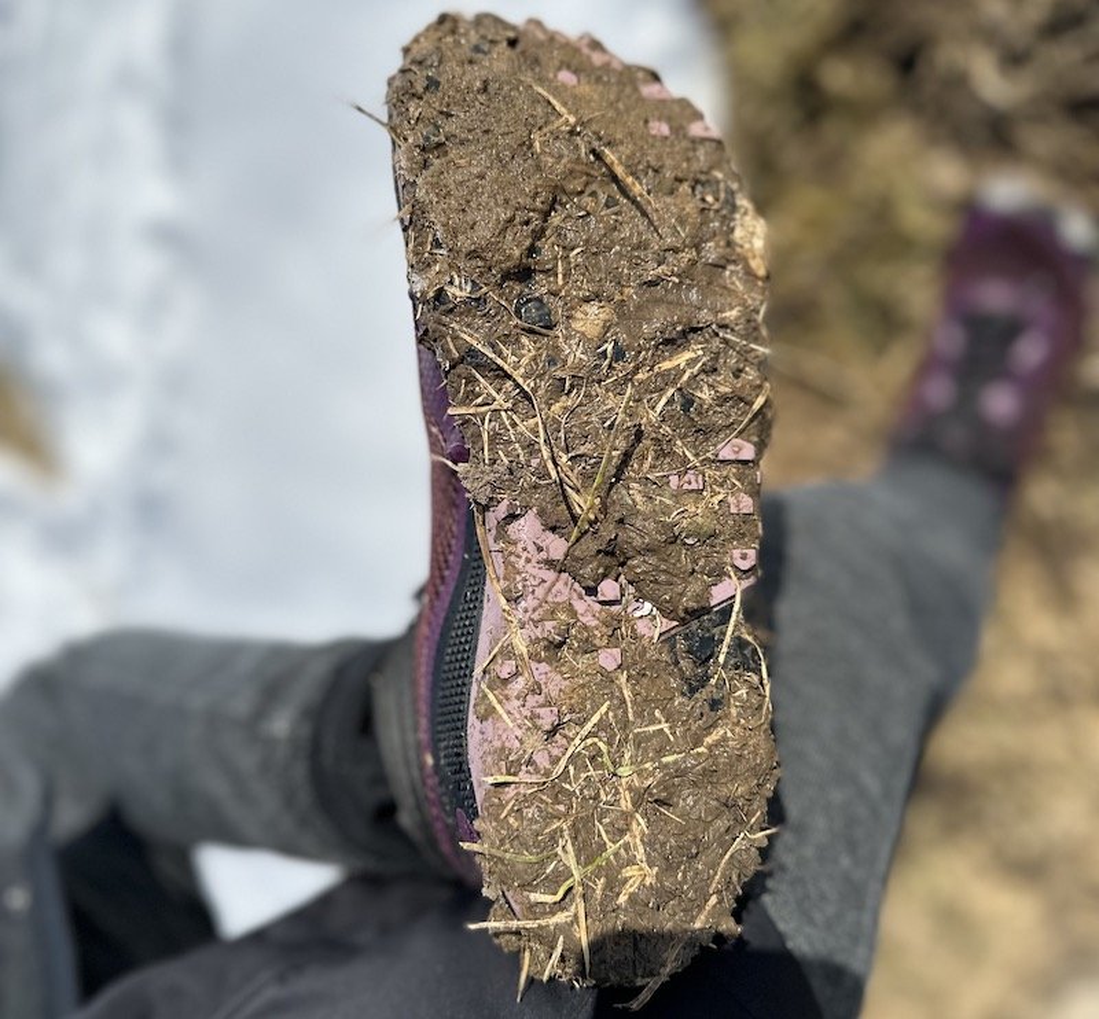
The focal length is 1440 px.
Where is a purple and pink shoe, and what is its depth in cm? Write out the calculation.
Position in the image: (581, 496)
Edge pixels: (547, 29), (622, 983)
Size in the image = √((622 - 547)² + (983 - 29)²) = 957 px
True size ≈ 27.0 cm
Depth = focal length × true size / size in the image = 1440 × 27.0 / 957 = 40.6 cm
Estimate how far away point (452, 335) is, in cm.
40.2
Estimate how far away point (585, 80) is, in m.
0.421
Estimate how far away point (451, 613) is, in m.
0.443
